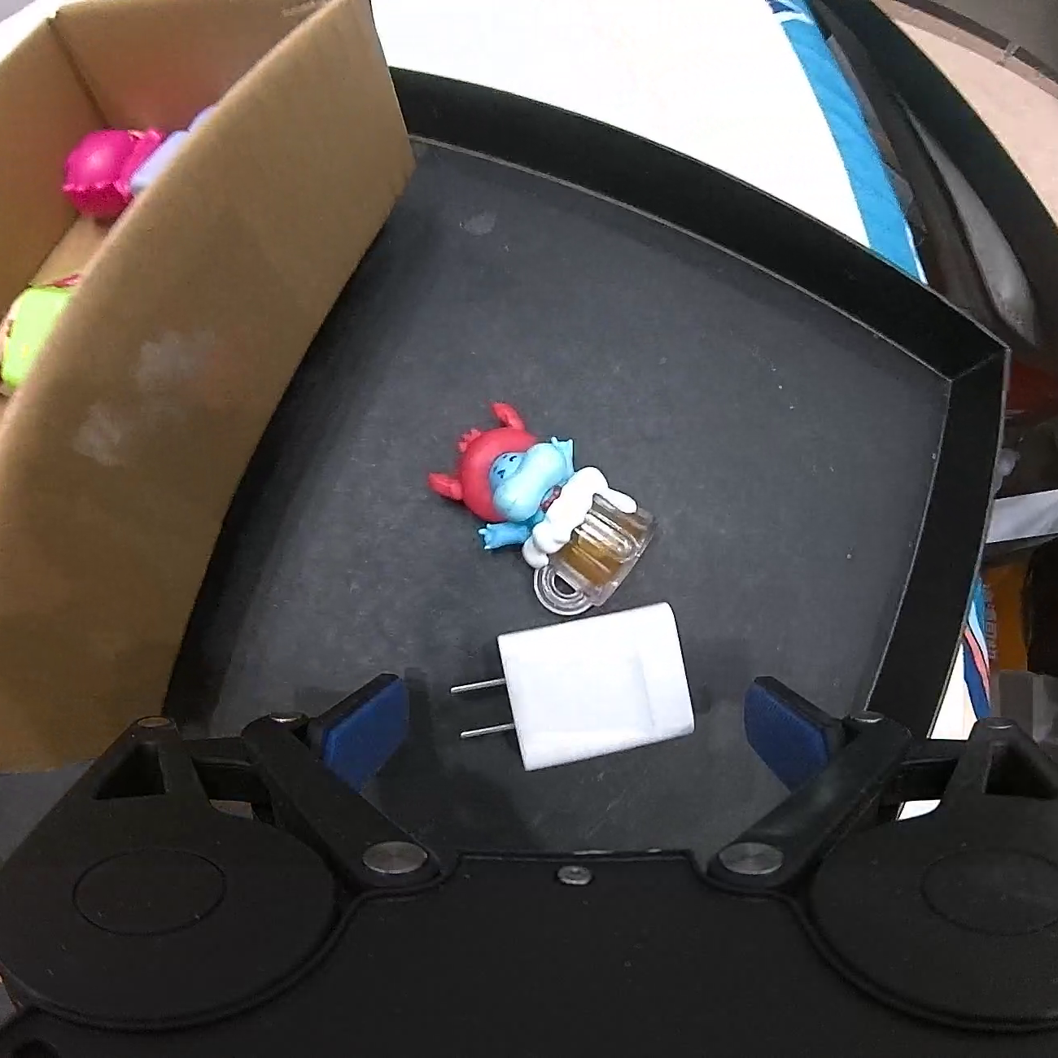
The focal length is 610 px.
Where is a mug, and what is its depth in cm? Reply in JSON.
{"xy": [542, 509], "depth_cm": 15.1}
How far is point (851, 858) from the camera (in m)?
0.053
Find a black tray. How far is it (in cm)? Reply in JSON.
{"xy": [640, 343], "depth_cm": 18.0}
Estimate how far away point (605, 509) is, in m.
0.151
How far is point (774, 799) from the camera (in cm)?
16.6
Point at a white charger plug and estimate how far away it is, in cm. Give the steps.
Location: (599, 688)
Edges: (559, 624), (586, 758)
Apparent span = √((586 − 559)² + (758 − 624)²) = 137 px
True span ≈ 3.4 cm
Distance from the camera = focal length × true span / apparent span = 610 × 3.4 / 137 = 15.1 cm
